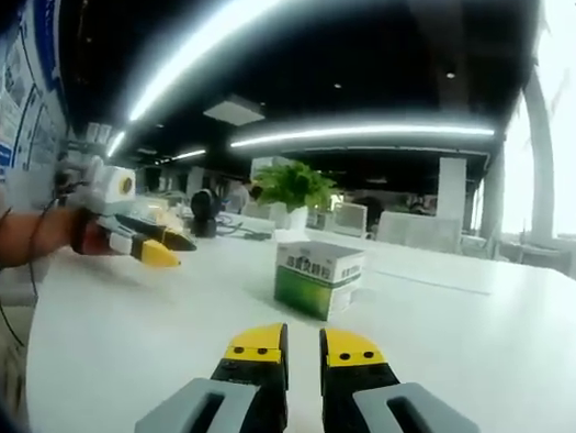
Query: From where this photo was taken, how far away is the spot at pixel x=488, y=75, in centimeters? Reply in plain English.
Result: Along the camera's viewing axis, the spot at pixel x=488, y=75 is 163.5 cm out.
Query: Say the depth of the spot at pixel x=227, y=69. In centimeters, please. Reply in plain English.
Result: The camera is separated from the spot at pixel x=227, y=69 by 274.4 cm.
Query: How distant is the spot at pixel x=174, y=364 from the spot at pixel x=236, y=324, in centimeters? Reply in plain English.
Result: The spot at pixel x=236, y=324 and the spot at pixel x=174, y=364 sit about 8.6 cm from each other.
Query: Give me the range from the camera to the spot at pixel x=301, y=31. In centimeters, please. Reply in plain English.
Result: The z-distance from the camera to the spot at pixel x=301, y=31 is 194.8 cm.
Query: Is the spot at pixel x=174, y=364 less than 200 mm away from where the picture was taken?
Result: yes
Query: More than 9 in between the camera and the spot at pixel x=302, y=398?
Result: no
